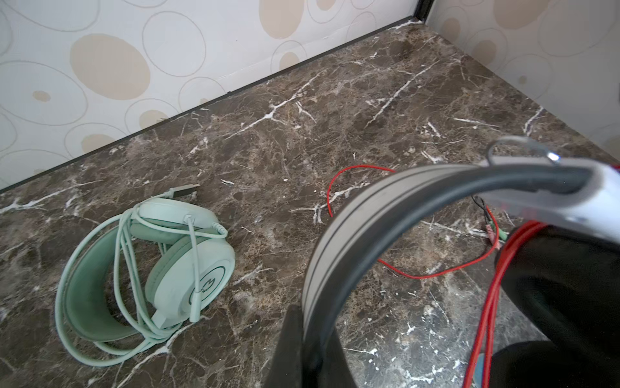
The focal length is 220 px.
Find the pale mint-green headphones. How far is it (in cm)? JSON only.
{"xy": [190, 274], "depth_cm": 23.2}
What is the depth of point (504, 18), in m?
0.495
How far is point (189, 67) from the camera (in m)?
0.437
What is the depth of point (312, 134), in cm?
43.0
